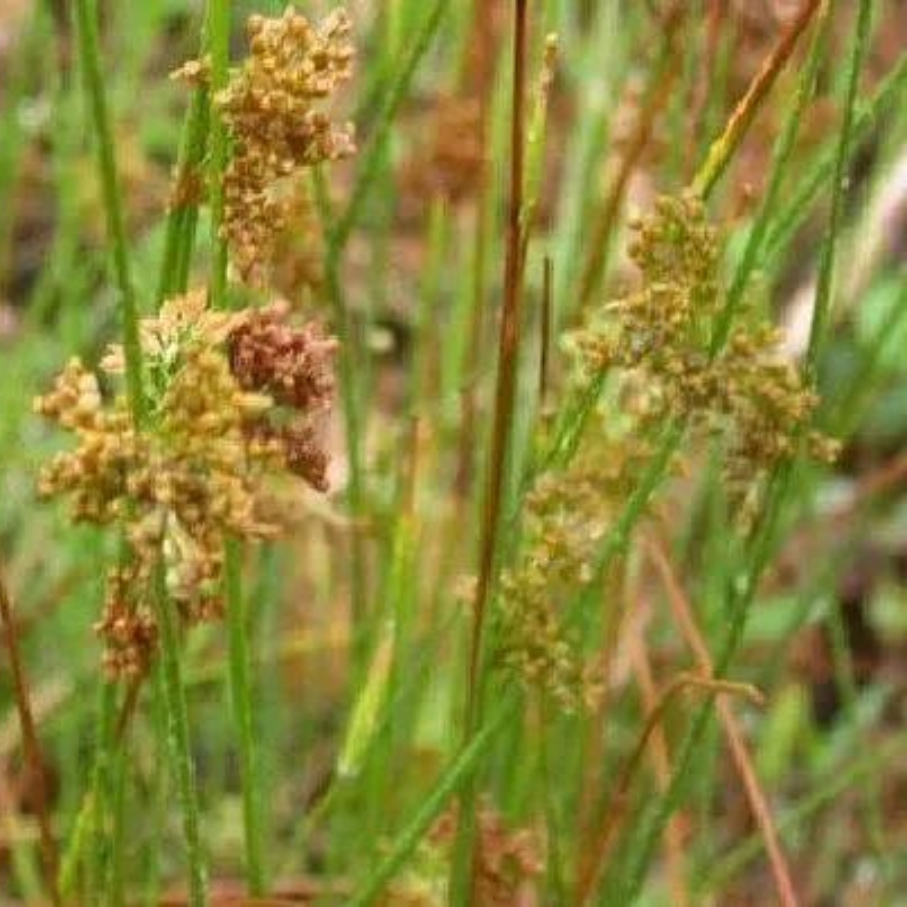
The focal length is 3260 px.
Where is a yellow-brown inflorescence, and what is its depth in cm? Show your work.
Position in the image: (653, 392)
Edge pixels: (523, 676), (716, 235)
Apparent size = √((716 − 523)² + (676 − 235)²) = 481 px
Physical size ≈ 6.5 cm
Depth = focal length × physical size ÷ apparent size = 3260 × 6.5 ÷ 481 = 44.1 cm
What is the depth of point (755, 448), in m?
0.445
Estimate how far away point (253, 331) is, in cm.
39.8
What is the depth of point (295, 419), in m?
0.404
